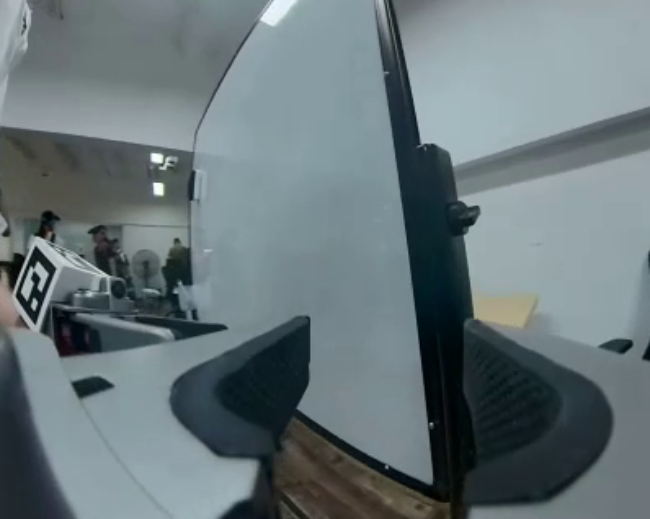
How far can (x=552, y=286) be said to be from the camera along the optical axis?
3.106 ft

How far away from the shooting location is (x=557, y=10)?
19.31 inches

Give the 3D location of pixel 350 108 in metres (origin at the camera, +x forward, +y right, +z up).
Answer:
(0.242, 0.023, 0.168)

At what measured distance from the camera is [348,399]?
30.1 centimetres

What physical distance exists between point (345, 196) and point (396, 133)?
8.9cm

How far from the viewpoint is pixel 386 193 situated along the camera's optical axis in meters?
0.217

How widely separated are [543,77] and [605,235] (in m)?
0.888

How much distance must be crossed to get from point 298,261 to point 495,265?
128.6 cm

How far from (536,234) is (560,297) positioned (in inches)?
14.27

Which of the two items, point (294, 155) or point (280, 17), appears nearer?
point (294, 155)

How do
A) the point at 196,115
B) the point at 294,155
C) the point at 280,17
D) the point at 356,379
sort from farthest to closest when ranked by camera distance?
1. the point at 196,115
2. the point at 280,17
3. the point at 294,155
4. the point at 356,379

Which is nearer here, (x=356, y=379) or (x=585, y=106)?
(x=356, y=379)

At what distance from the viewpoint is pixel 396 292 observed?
0.221 m

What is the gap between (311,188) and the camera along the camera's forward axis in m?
0.313

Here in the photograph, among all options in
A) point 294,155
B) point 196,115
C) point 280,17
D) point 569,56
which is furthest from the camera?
point 196,115

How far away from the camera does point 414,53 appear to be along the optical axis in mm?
1311

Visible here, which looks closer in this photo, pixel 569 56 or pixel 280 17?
pixel 280 17

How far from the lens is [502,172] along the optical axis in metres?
1.064

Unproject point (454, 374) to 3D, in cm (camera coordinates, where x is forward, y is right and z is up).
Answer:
(19.3, 10.6, -10.5)

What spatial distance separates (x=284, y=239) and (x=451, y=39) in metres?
1.769

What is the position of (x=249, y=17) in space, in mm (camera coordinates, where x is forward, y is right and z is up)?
(1823, -962, 2424)

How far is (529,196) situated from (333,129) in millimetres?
1269

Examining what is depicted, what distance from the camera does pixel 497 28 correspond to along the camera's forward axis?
0.803 m
